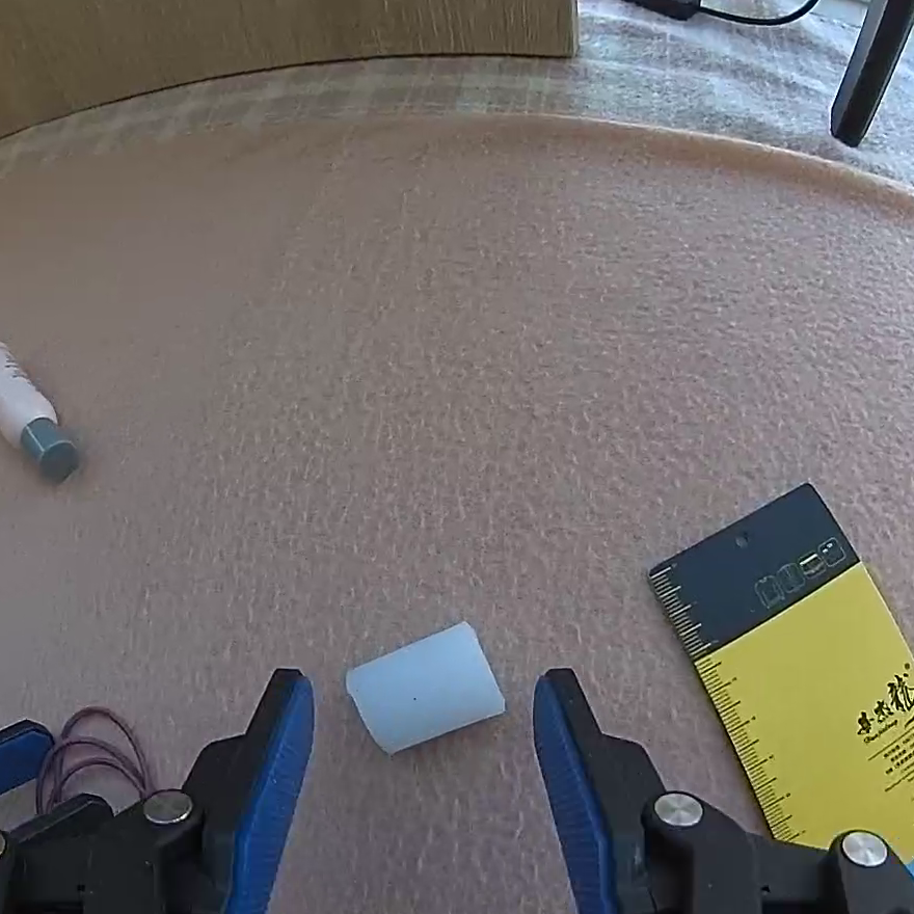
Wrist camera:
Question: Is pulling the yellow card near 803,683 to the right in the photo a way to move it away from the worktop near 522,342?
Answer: yes

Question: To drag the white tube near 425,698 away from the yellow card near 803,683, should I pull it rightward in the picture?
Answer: no

